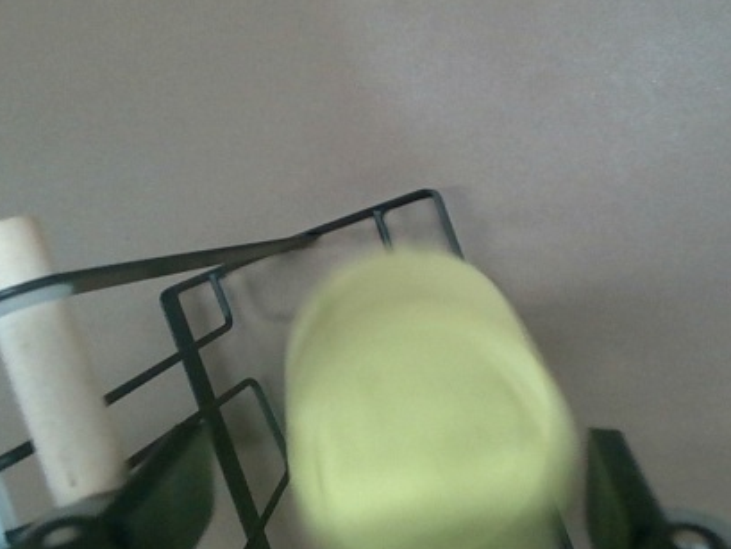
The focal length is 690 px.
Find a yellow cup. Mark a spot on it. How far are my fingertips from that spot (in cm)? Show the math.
Where the fingertips would meet: pixel (403, 447), depth ~ 16.4 cm
Yellow cup: pixel (431, 433), depth ~ 15.6 cm
Ahead = object depth - fingertip depth = 15.6 - 16.4 = -0.8 cm
Right of the fingertips ~ 0.7 cm
Down from the fingertips ~ -0.6 cm
Total distance = sqrt(ahead**2 + right**2 + down**2) = sqrt((-0.8)**2 + 0.7**2 + (-0.6)**2) = 1.2 cm
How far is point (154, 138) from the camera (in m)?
0.32
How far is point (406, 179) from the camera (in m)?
0.30
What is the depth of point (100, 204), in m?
0.32
